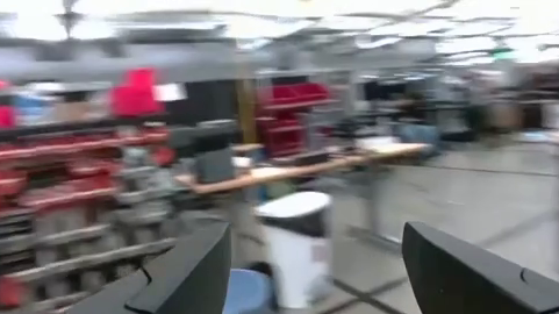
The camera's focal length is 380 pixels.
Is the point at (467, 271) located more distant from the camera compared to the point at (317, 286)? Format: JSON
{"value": false}

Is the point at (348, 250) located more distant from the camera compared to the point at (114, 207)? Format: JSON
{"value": true}

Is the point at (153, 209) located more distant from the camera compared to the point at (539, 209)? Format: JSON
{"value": false}

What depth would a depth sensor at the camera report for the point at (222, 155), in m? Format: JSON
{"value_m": 2.26}

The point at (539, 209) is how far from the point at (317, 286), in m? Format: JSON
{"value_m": 2.29}

